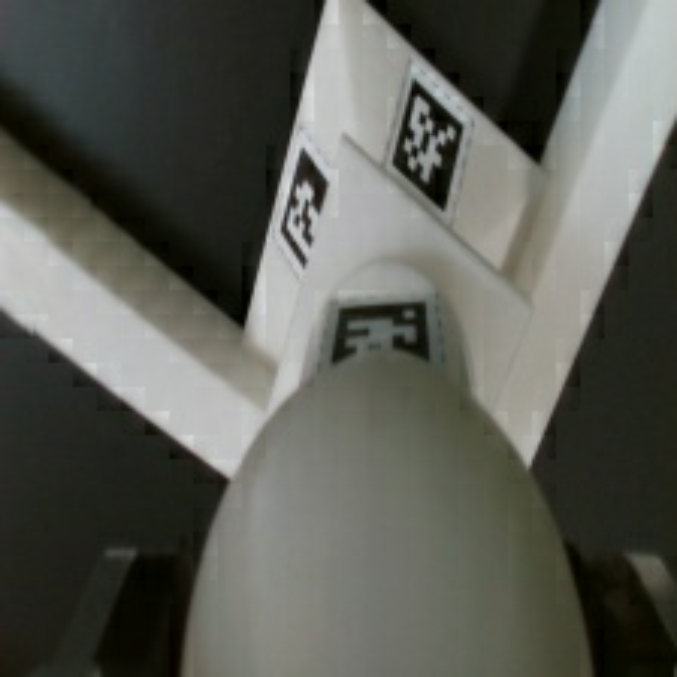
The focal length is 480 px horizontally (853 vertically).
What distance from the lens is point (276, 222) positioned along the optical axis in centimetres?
18.0

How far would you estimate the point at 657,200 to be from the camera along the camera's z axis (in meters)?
0.182

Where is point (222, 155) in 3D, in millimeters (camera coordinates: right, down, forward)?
(-47, -38, 184)

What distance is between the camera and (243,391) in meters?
0.176

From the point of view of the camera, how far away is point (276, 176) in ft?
0.606

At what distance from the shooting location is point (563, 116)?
0.173 meters

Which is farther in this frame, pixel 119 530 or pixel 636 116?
pixel 119 530

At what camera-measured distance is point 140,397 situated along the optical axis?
173mm

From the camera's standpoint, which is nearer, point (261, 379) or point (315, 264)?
point (315, 264)

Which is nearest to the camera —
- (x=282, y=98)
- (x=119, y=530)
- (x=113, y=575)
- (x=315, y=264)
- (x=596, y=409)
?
(x=113, y=575)

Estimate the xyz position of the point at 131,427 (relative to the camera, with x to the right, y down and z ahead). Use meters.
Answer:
(-0.093, 0.023, 0.210)

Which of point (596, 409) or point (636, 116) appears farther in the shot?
point (596, 409)

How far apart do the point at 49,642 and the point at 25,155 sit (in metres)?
0.137

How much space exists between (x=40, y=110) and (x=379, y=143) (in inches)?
5.12

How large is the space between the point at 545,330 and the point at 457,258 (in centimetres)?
5.6

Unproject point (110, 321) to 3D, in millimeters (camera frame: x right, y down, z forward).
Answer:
(-82, -2, 168)

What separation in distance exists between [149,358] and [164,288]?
0.84 inches

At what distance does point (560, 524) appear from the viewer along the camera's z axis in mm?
213

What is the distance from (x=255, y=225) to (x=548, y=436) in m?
0.133

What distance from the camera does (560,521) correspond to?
0.699 ft

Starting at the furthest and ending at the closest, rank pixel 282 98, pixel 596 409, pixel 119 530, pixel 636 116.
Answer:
pixel 119 530 > pixel 596 409 > pixel 282 98 > pixel 636 116

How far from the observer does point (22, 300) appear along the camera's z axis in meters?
0.167

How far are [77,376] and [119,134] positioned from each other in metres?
0.064
